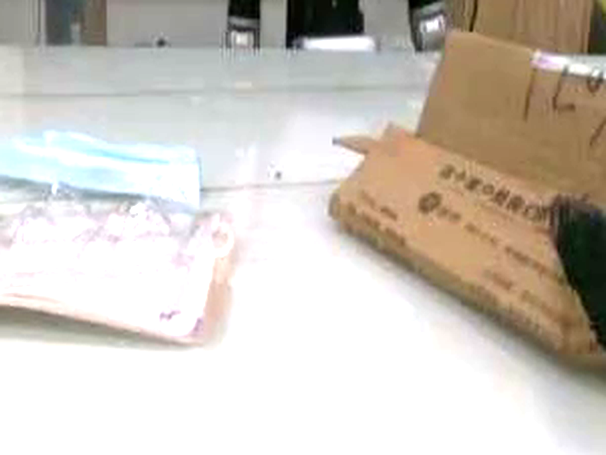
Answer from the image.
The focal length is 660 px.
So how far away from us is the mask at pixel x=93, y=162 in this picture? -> about 41.4 cm
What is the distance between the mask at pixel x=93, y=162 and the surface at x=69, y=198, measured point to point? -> about 2.5 cm
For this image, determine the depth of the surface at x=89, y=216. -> about 35.3 cm
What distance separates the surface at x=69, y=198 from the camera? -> about 40.2 cm
